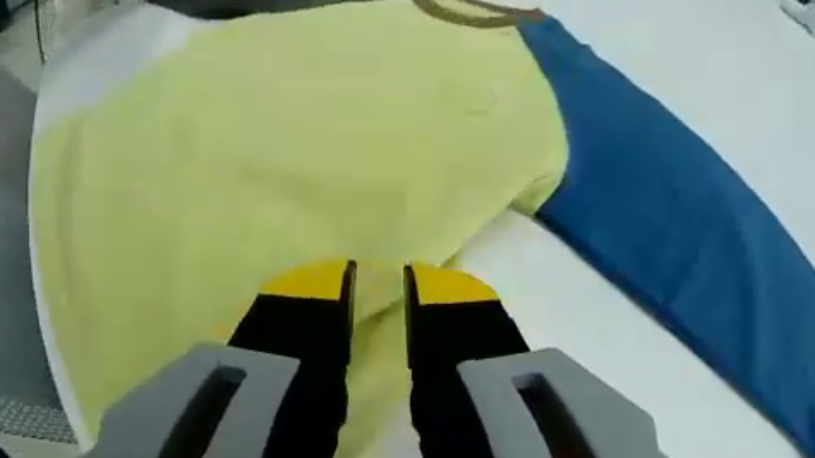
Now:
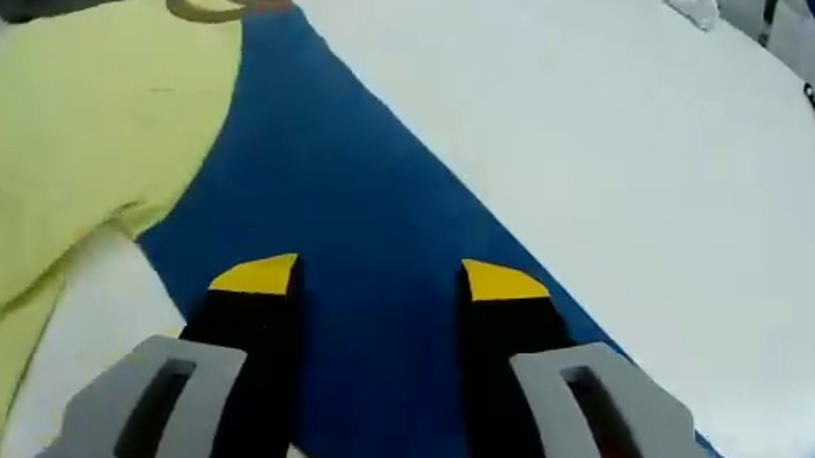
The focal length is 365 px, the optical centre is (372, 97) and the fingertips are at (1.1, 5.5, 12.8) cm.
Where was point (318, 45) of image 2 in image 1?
[585, 51]
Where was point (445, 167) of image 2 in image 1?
[723, 161]
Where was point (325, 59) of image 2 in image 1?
[598, 64]
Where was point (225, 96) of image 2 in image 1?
[549, 95]
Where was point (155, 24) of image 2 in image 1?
[419, 26]
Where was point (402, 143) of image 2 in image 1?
[693, 139]
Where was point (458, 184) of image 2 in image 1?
[737, 176]
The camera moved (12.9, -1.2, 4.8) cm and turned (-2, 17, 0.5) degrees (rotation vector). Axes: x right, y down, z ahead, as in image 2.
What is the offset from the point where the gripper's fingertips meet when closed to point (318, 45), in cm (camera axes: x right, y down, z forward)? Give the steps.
Match in image 1: (585, 51)
Lens distortion: too large to triangulate
Estimated depth ≈ 24.4 cm
Right of the camera = (x − centre x) × depth ÷ focal length = (318 − 372) × 24.4 ÷ 365 = -3.6 cm
Down from the camera = (y − centre y) × depth ÷ focal length = (45 − 97) × 24.4 ÷ 365 = -3.5 cm
Offset = (right, down, depth) − fingertips = (-3.6, -3.5, 24.4) − (1.1, 5.5, 12.8) = (-4.7, -9.0, 11.6) cm
Would the fingertips close on that exact spot? no
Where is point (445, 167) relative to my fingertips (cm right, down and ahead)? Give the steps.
Match in image 1: (723, 161)
Lens distortion: too large to triangulate
Estimated depth ≈ 17.8 cm
Right of the camera ≈ 3.7 cm
Down from the camera ≈ 3.5 cm
Offset = (right, down, depth) − fingertips = (3.7, 3.5, 17.8) − (1.1, 5.5, 12.8) = (2.6, -2.0, 5.0) cm
Would the fingertips close on that exact spot? no
